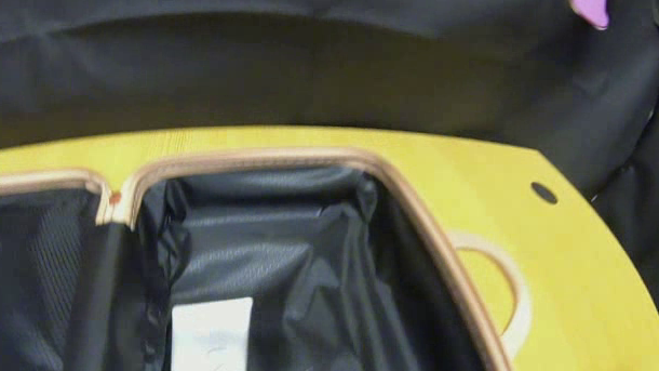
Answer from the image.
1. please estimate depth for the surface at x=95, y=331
11.5 cm.
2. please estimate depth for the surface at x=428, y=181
41.6 cm.
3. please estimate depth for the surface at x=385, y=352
20.6 cm.
